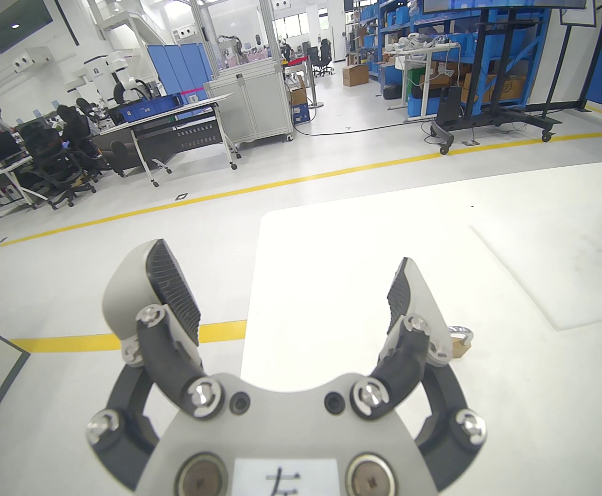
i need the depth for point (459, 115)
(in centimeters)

215.8 cm.

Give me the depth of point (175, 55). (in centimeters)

489.5 cm.

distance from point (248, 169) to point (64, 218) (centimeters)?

261.4 cm.

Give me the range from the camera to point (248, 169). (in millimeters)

2687 mm.

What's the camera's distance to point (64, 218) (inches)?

112.3 in.

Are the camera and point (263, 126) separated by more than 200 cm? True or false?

True.

